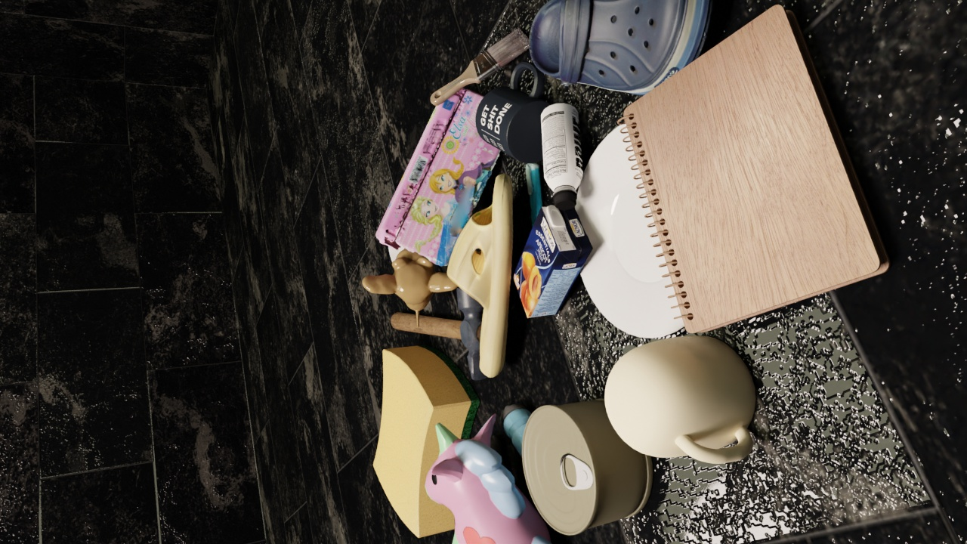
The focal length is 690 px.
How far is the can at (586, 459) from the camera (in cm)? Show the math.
Opposite edges: (582, 401), (581, 533)
Actual size ≈ 13.6 cm
Size in the image = √((582 - 581)² + (533 - 401)²) = 132 px
Depth = focal length × actual size / size in the image = 690 × 13.6 / 132 = 71.1 cm
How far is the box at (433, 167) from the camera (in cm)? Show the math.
Opposite edges: (482, 95), (409, 250)
Actual size ≈ 23.0 cm
Size in the image = √((482 - 409)² + (250 - 95)²) = 171 px
Depth = focal length × actual size / size in the image = 690 × 23.0 / 171 = 92.8 cm
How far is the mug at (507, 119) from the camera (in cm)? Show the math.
Opposite edges: (522, 61), (522, 163)
Actual size ≈ 11.6 cm
Size in the image = 163 - 61 = 102 px
Depth = focal length × actual size / size in the image = 690 × 11.6 / 102 = 78.5 cm
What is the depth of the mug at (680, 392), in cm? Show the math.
Opposite edges: (603, 399), (757, 399)
Actual size ≈ 12.8 cm
Size in the image = 757 - 603 = 154 px
Depth = focal length × actual size / size in the image = 690 × 12.8 / 154 = 57.4 cm
